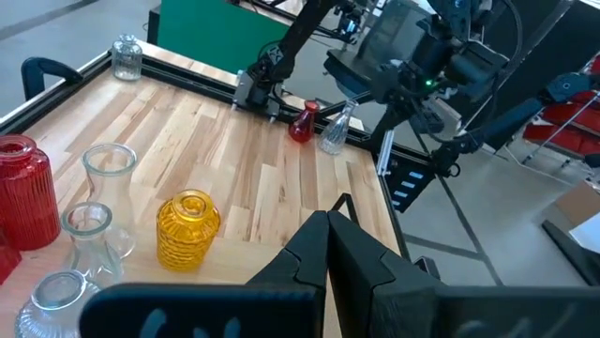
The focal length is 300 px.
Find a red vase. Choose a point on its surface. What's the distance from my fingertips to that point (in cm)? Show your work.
Where the fingertips would meet: at (330, 224), depth ≈ 11.0 cm
Red vase: at (302, 122), depth ≈ 77.8 cm
Ahead = object depth - fingertip depth = 77.8 - 11.0 = 66.8 cm
Right of the fingertips ≈ -0.9 cm
Down from the fingertips ≈ -14.5 cm
Straight-line distance = √(ahead² + right² + down²) = √(66.8² + (-0.9)² + (-14.5)²) = 68.4 cm
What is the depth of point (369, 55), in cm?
262.2
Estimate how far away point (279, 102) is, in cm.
86.8
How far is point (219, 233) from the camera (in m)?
0.505
